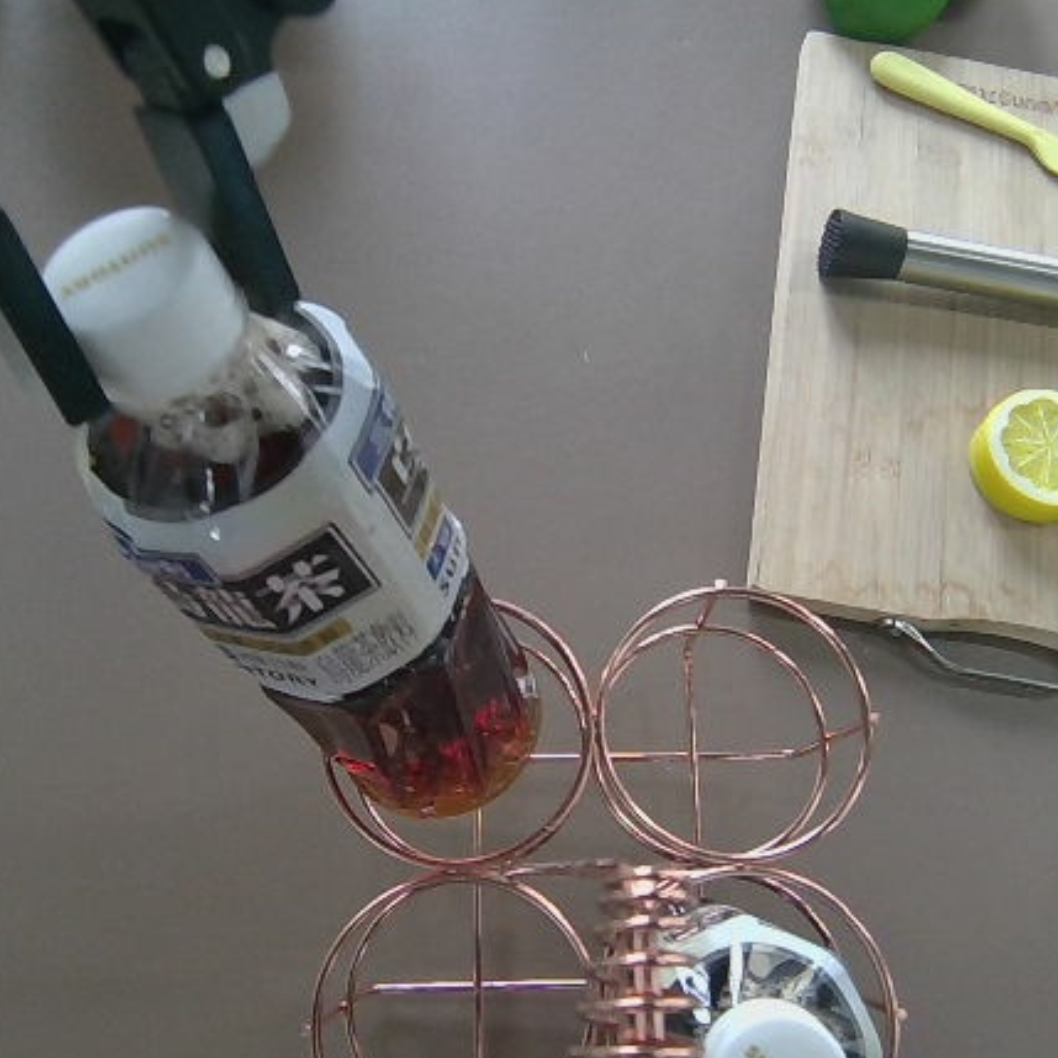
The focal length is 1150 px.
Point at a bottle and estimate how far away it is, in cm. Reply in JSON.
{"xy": [252, 469], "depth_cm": 24.3}
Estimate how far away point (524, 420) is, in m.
0.541
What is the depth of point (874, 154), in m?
0.605
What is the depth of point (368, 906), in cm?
46.2
